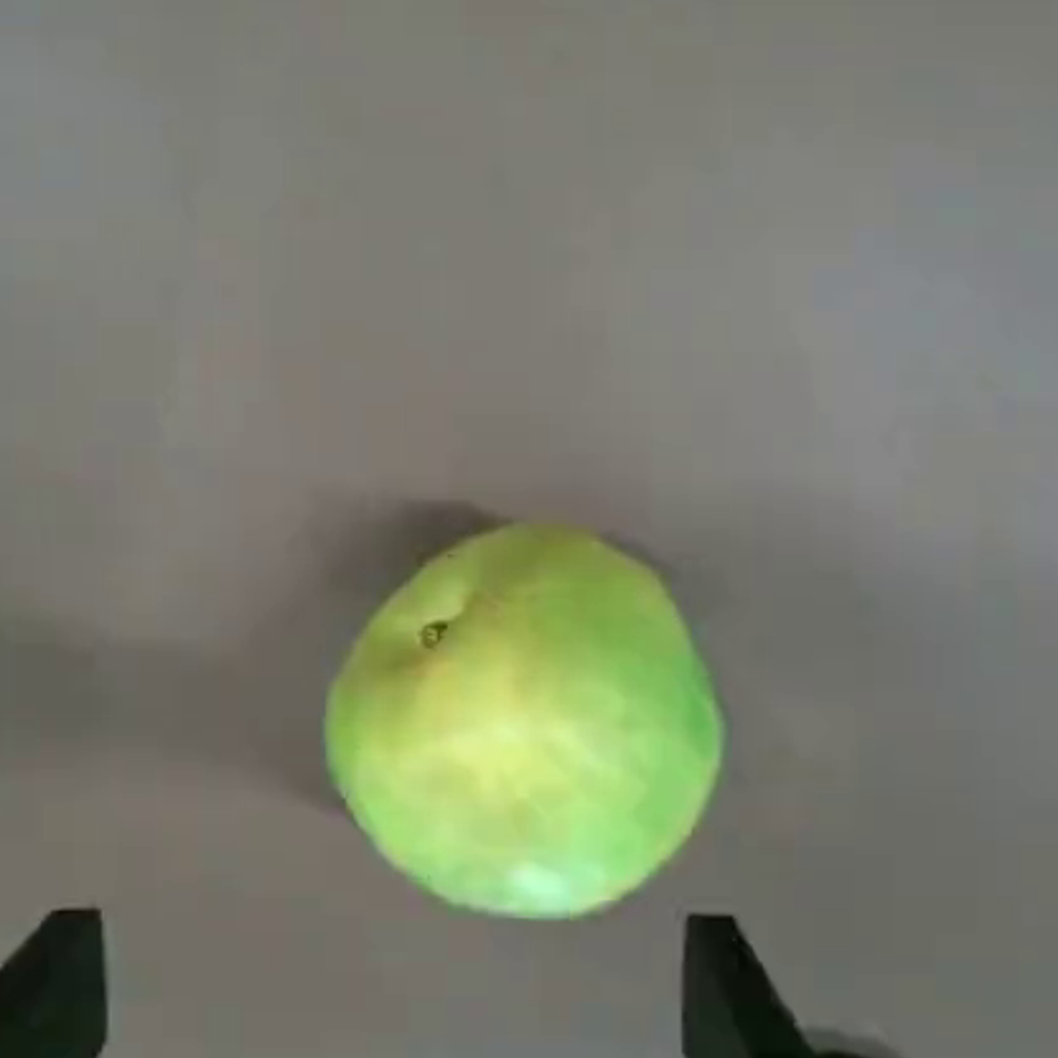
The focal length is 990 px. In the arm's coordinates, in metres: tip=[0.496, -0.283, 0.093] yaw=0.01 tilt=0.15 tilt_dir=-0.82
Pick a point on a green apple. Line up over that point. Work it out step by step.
Green apple: pixel (525, 721)
Spot straight below the gripper: (393, 825)
Error right in the image ≈ 0.024 m
Error up in the image ≈ 0.023 m
Image right, in the arm's axes = (cos(yaw), sin(yaw)) = (cos(0.01), sin(0.01)) = (1.000, 0.010)
Image up, in the arm's axes = (-sin(yaw), cos(yaw)) = (-0.010, 1.000)
Move = error right × image right + error up × image up = 0.024 × (1.000, 0.010) + 0.023 × (-0.010, 1.000) = (0.024, 0.023) m
New position = tip + move = (0.496, -0.283) + (0.024, 0.023) = (0.520, -0.260) m
Distance to move = √(0.024² + 0.023²) = 0.033 m
Lined up already (within 0.02 m)? 0.033 ≥ 0.02, so no
